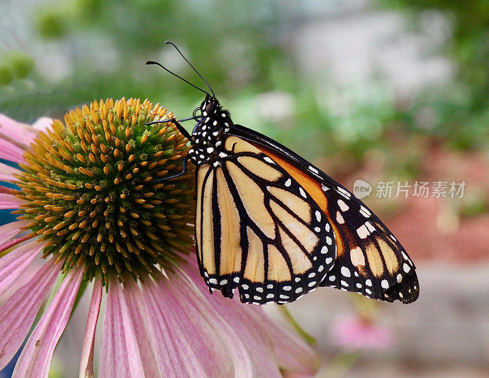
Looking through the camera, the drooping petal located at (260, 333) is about 135mm away.
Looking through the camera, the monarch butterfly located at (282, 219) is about 136mm away.
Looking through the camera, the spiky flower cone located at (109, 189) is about 125mm away.
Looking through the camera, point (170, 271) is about 134mm away.
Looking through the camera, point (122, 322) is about 125mm away.
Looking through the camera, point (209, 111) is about 136mm away.
